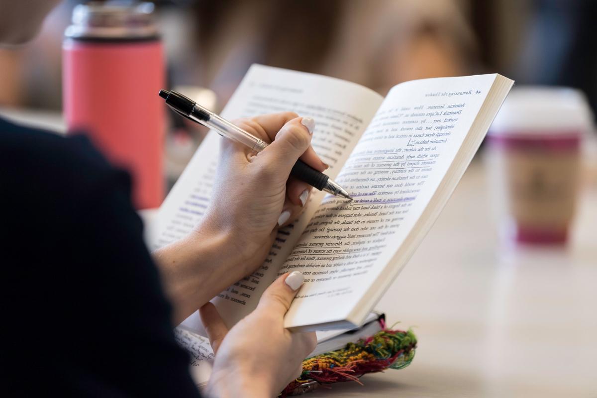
The vector from the black ballpoint pen at [247, 140] to the pen grip at [309, 175] has a length of 4.8 cm.
The vector from the pen clip at [192, 119] to the open book at [367, 166] has a length of 12.0 cm.
The vector from the spot at [104, 282] to the white disposable coffee cup at [537, 161] has a length of 60.9 cm.
The vector from the spot at [132, 35] to the spot at [254, 341] has a length of 53.5 cm.
The black ballpoint pen at [247, 140] appears at a camera distance of 76.8 cm.
The distance between the lens and the spot at [104, 282] is 53.8 cm.
